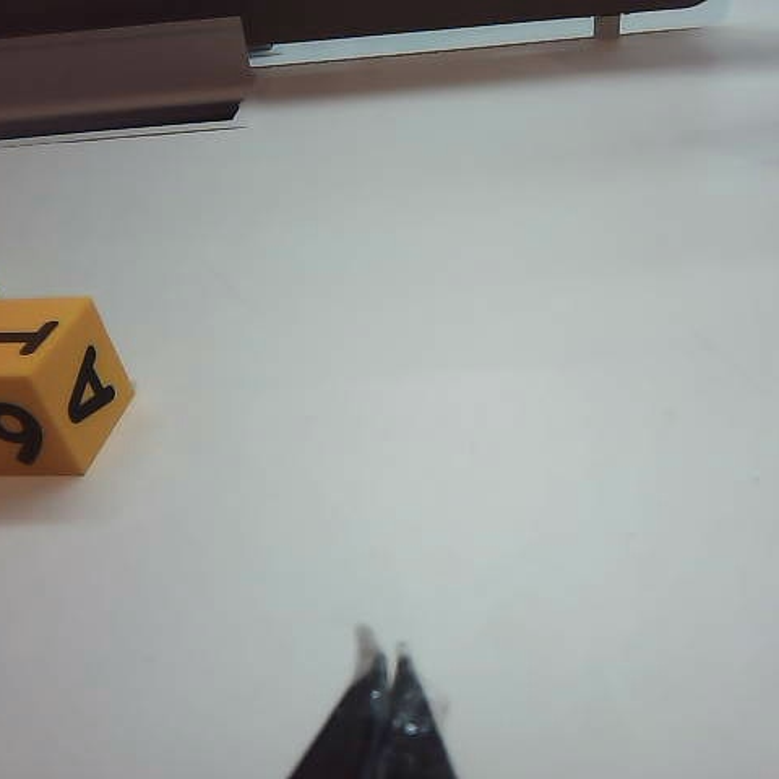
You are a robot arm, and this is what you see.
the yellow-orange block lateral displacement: left by 14.4 centimetres
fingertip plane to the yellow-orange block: 15.6 centimetres
